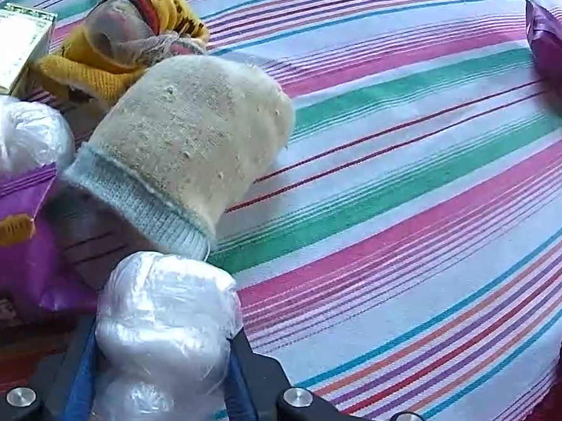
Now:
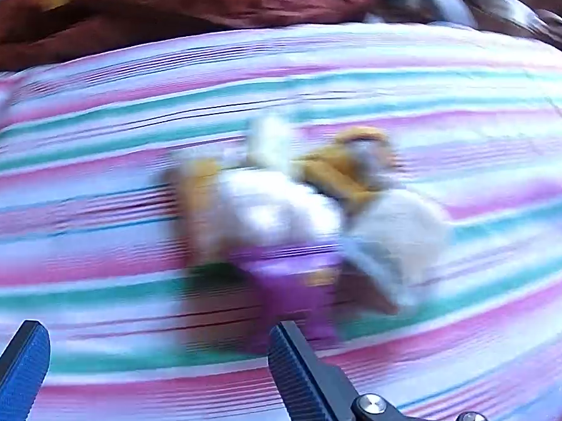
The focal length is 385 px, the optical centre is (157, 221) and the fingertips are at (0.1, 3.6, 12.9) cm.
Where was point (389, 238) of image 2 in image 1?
[130, 140]
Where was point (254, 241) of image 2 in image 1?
out of view
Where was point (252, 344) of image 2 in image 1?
out of view
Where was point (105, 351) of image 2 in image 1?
out of view
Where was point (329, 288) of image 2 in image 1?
[58, 239]
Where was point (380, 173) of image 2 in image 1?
[143, 40]
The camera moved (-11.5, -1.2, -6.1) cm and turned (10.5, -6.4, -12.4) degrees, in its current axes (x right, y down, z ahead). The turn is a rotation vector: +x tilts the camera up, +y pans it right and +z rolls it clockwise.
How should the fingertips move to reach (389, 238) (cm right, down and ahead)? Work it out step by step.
Same point in image 1: (130, 140)
Lens distortion: too large to triangulate
Estimated depth: about 18.0 cm
Right of the camera: about 12.5 cm
Down from the camera: about 0.9 cm
From the fingertips = (right, down, depth) - fingertips = (12.5, 0.9, 18.0) - (0.1, 3.6, 12.9) = (12.4, -2.7, 5.1) cm
Is that point where the fingertips would close? no
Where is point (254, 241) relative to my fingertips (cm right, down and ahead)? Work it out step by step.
Same point in image 1: out of view, so can't triangulate
Estimated depth: about 18.8 cm
Right of the camera: about 4.9 cm
Down from the camera: about 1.0 cm
From the fingertips = (right, down, depth) - fingertips = (4.9, 1.0, 18.8) - (0.1, 3.6, 12.9) = (4.8, -2.6, 5.9) cm
Is that point where the fingertips would close? no
